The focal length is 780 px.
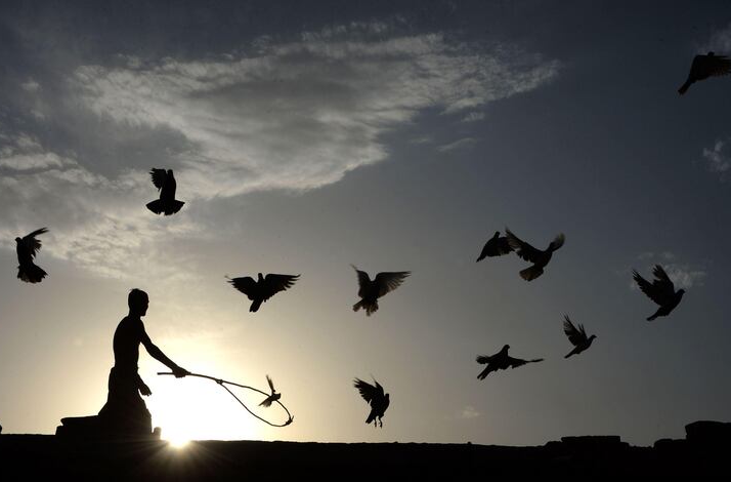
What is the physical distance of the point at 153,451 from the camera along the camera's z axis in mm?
7368

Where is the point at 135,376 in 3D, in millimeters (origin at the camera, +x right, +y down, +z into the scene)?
(-2538, 1499, 8692)

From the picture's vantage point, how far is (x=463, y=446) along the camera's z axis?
8.47m

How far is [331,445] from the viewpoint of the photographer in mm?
8079

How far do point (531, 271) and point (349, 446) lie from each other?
279 inches

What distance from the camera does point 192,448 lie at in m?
7.51

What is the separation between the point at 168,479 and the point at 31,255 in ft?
19.5

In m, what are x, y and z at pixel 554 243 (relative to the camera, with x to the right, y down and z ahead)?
(3.51, 0.05, 14.47)

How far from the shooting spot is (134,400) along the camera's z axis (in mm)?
8387

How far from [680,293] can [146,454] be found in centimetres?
987

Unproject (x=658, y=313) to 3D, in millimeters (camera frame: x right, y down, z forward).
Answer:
(5134, 1264, 13608)

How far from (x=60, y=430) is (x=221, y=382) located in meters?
2.03

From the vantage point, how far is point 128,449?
288 inches

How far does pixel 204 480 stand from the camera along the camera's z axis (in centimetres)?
727

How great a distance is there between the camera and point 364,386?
1319cm

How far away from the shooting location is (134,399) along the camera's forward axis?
840 centimetres

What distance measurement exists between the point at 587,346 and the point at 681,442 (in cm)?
511
